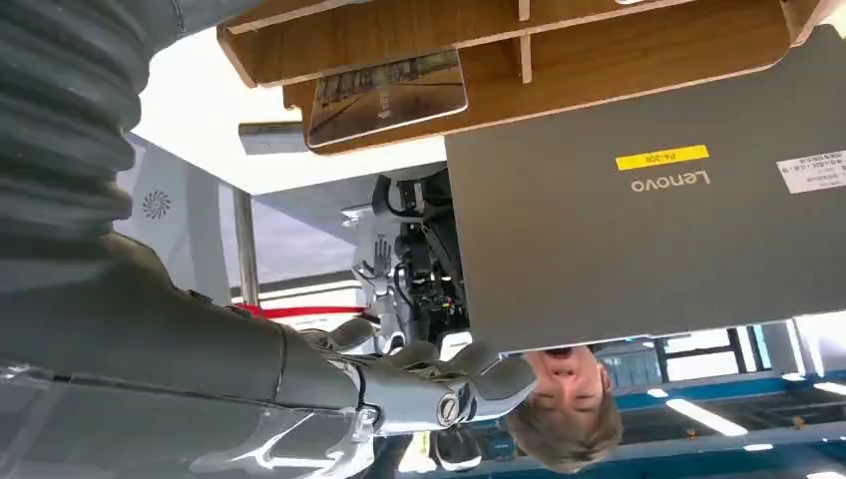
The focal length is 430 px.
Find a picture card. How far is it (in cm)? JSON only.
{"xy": [388, 97], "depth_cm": 14.4}
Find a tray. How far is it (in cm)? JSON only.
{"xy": [599, 59], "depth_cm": 16.9}
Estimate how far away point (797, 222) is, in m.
0.318
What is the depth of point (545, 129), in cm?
38.1
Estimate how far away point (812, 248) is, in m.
0.310
